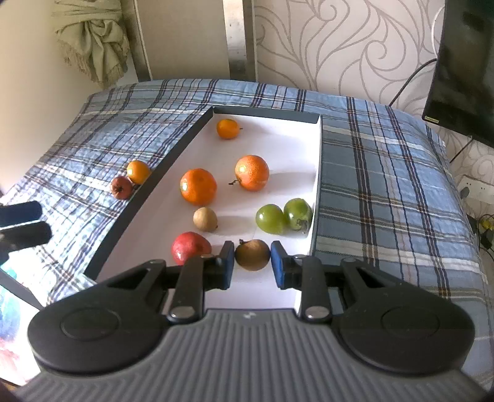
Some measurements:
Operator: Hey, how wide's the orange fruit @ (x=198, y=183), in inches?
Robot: 1.6 inches
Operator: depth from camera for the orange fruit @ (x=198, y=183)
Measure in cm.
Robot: 23.2 centimetres
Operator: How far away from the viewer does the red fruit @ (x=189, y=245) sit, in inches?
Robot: 7.1 inches
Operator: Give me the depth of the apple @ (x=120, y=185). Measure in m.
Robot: 0.264 metres
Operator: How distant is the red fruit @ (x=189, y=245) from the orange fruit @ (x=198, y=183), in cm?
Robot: 7.4 centimetres
